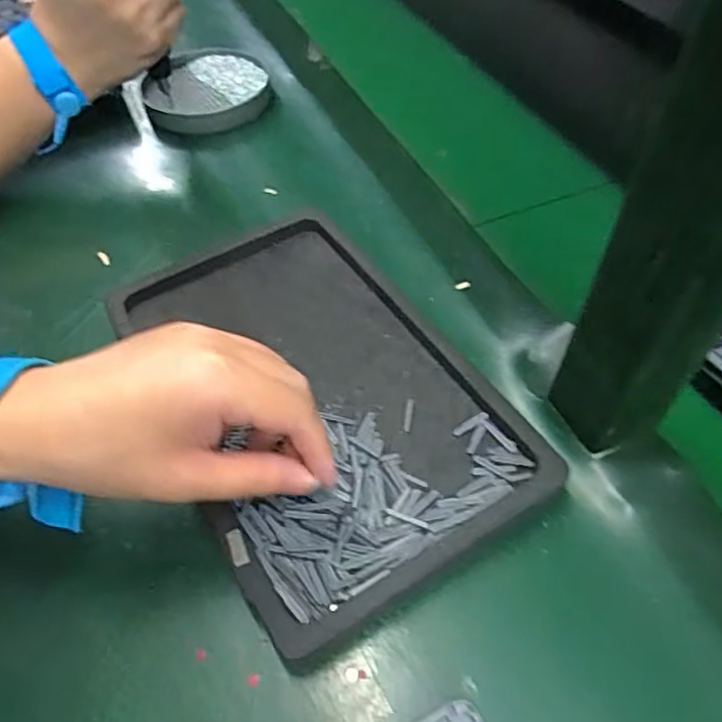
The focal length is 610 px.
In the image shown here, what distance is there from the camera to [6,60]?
0.419 m

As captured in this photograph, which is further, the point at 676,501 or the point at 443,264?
the point at 443,264

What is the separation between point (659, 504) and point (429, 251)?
209 millimetres

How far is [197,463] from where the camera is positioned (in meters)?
0.239

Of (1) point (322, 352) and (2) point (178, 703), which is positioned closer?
(2) point (178, 703)

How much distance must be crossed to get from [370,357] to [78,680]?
20.8 centimetres

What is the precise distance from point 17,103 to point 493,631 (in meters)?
0.458

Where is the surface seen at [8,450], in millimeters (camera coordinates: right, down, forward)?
(-130, 33, 227)

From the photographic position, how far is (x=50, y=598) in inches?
11.35

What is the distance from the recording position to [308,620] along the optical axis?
0.257 m

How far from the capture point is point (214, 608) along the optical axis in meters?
0.280

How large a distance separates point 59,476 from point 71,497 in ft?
0.119

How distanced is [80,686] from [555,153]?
0.484m

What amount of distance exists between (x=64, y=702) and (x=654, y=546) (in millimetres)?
267

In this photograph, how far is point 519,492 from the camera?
288mm

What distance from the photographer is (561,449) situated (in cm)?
30.5

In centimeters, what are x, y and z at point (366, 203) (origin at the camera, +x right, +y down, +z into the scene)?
(0.4, -11.7, 45.4)

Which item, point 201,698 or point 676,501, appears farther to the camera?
point 676,501

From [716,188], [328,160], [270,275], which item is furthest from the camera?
[328,160]

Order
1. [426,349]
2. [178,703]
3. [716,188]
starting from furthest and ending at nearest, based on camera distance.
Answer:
1. [426,349]
2. [178,703]
3. [716,188]

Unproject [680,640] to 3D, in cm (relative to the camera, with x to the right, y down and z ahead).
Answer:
(13.6, 11.9, 26.2)

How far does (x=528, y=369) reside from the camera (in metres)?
0.346

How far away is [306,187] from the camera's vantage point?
1.587ft
